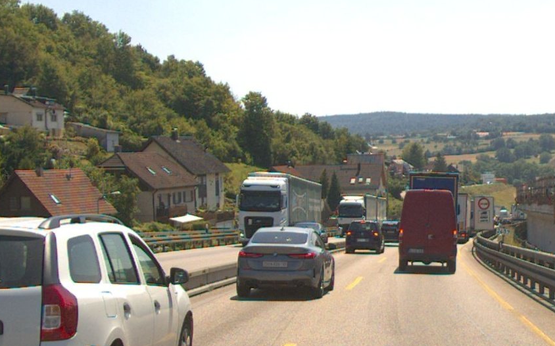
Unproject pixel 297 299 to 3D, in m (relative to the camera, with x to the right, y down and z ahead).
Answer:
(0.42, 2.50, 22.13)

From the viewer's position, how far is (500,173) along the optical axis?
64.2m

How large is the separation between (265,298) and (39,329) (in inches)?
613

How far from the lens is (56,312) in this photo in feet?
21.7

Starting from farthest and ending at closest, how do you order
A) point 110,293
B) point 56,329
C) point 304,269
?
point 304,269, point 110,293, point 56,329

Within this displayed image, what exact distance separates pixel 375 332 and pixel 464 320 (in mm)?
2617

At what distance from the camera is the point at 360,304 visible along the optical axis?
67.3ft

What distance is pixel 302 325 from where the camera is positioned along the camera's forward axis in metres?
16.2

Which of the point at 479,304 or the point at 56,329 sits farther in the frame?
the point at 479,304

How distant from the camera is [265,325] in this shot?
52.8ft

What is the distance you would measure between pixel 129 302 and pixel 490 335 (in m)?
8.06

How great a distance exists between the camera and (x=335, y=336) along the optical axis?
1464cm

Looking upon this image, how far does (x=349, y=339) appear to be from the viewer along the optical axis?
47.0ft

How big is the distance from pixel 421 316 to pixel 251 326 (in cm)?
346

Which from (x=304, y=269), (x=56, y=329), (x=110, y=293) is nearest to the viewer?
(x=56, y=329)

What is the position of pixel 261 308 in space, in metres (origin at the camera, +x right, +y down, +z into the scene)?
(-0.29, 2.36, 19.45)

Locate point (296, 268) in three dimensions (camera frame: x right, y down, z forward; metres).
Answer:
(0.39, 1.83, 21.24)

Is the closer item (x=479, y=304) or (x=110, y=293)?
(x=110, y=293)

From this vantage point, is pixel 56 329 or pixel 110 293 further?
pixel 110 293

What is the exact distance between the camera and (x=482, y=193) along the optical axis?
54.3 meters

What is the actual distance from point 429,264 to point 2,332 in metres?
30.1

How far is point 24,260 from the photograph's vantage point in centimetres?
671

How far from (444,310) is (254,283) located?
4.06m
